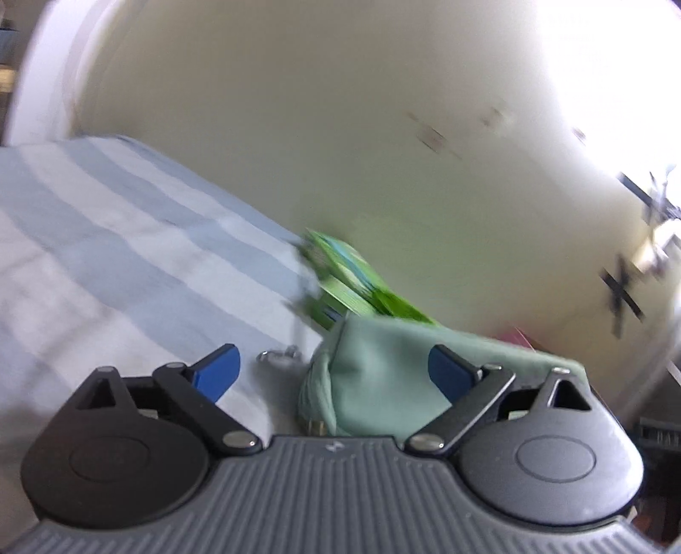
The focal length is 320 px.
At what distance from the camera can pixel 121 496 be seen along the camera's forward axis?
0.124 ft

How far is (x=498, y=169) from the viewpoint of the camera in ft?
1.261

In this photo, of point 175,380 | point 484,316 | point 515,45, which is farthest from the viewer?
point 484,316

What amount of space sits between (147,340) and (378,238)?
0.338m

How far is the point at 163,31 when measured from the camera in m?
0.317

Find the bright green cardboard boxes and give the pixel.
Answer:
(349, 277)

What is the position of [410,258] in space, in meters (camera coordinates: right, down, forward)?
(0.111, -0.025, 0.447)

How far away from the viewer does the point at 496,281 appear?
1.486ft

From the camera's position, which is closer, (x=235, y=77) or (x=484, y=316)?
(x=235, y=77)

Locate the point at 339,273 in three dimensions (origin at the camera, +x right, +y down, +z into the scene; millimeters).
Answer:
(7, -2, 354)

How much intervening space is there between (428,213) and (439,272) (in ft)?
0.297

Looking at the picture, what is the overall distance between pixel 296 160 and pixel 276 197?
5.9cm

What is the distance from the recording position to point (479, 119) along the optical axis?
35.9 centimetres

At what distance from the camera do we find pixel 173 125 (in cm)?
38.2

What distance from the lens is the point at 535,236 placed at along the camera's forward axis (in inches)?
16.49

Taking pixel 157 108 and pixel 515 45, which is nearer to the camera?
pixel 515 45

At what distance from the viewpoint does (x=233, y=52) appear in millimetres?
338

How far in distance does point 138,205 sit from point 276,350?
19.6cm
